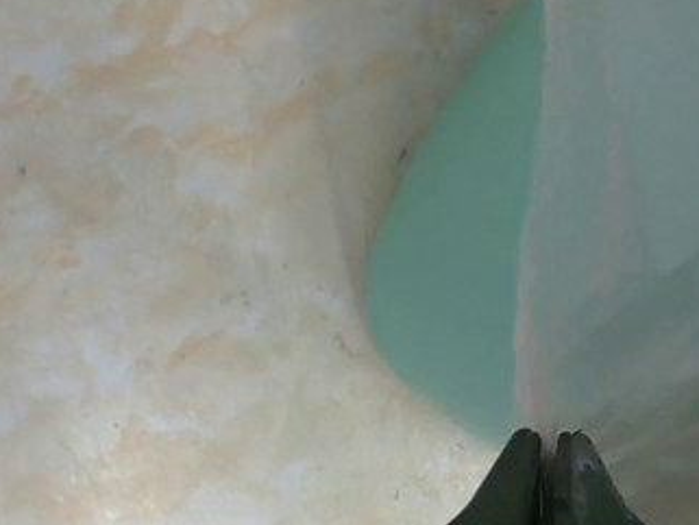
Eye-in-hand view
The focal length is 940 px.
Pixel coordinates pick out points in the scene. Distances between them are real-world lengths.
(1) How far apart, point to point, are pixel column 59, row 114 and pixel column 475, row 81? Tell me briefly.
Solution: Just about 14.0 cm.
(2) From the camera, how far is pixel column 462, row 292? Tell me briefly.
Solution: Approximately 35.3 cm.
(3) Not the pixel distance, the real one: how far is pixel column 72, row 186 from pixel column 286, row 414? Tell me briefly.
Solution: 10.1 cm
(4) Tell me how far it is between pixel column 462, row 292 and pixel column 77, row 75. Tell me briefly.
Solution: Around 14.6 cm, point to point.
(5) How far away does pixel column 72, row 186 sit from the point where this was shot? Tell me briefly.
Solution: Depth: 31.9 cm.
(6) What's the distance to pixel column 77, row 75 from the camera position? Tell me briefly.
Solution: About 31.8 cm.
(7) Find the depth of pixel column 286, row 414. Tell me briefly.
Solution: Depth: 33.9 cm.
